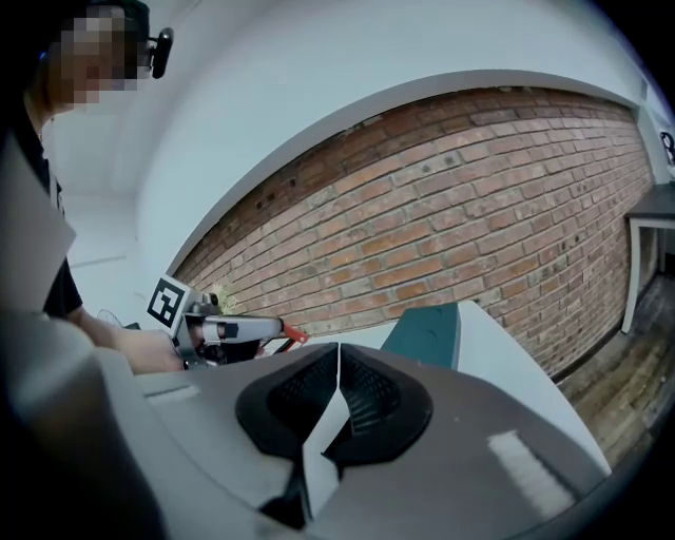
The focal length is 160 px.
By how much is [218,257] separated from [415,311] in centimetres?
100.7

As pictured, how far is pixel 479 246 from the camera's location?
1.350 feet

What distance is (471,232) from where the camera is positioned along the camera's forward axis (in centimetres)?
41.3

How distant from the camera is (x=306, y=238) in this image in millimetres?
594

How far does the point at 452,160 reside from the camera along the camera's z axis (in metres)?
0.390

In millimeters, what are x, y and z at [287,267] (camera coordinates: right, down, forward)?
(-220, 2, 643)

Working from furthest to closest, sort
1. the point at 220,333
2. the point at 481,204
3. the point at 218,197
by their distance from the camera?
the point at 218,197 → the point at 481,204 → the point at 220,333

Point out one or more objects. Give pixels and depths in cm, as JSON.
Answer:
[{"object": "teal box", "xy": [428, 335], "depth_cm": 29.0}]

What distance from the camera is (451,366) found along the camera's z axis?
19.1cm

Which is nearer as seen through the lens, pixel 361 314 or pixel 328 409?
pixel 328 409

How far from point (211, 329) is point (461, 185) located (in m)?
0.680

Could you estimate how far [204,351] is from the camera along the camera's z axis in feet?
0.529

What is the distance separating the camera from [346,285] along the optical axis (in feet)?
1.884

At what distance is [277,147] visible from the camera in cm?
41.6

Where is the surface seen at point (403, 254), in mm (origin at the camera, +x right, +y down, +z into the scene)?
(204, -40, 495)

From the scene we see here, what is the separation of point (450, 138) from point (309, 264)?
0.674 metres

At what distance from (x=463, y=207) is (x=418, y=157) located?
0.700 ft

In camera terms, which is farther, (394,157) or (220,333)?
(394,157)
